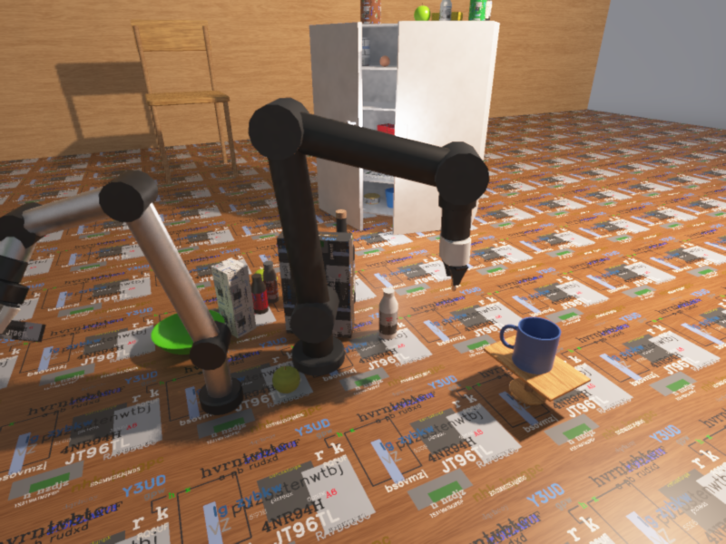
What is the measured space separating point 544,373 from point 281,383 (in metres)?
0.583

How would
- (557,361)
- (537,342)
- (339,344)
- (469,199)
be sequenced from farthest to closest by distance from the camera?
(339,344)
(557,361)
(537,342)
(469,199)

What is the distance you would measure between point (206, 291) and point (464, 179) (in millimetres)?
976

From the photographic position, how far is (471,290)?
4.810 ft

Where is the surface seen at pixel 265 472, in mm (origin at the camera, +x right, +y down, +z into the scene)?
(-188, 386, 852)

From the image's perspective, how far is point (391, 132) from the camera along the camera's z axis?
1964 millimetres

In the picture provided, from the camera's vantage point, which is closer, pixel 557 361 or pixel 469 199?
pixel 469 199

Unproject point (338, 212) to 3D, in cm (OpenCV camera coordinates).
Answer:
(-7.1, -17.0, 126.5)

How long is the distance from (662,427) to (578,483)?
0.271m

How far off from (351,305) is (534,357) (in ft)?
1.586

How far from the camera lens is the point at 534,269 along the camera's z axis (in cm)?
159.6

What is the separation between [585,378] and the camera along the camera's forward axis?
3.128 ft

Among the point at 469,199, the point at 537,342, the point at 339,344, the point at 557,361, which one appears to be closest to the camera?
the point at 469,199

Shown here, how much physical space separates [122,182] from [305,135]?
0.332m

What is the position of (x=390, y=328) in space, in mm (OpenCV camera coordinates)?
(76, 155, 1212)

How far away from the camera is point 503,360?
100.9cm

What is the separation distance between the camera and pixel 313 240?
0.971m

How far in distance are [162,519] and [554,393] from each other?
0.777m

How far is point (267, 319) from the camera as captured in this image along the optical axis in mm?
1321

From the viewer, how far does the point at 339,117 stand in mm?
1819

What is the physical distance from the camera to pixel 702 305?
1377mm
